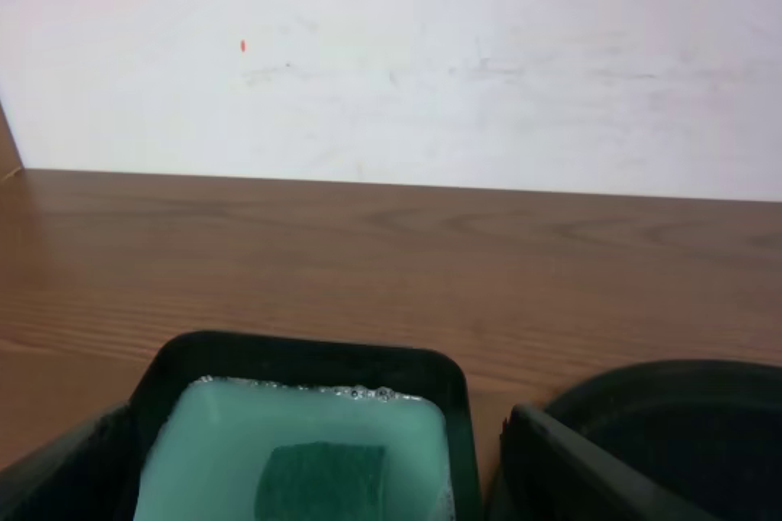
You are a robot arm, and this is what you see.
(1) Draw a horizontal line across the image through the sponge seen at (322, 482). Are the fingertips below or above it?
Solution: Above
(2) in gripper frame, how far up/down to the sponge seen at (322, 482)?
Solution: 12.8 cm down
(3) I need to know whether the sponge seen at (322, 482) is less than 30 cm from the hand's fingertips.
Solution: Yes
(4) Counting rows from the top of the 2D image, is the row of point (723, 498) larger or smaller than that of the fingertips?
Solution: Larger
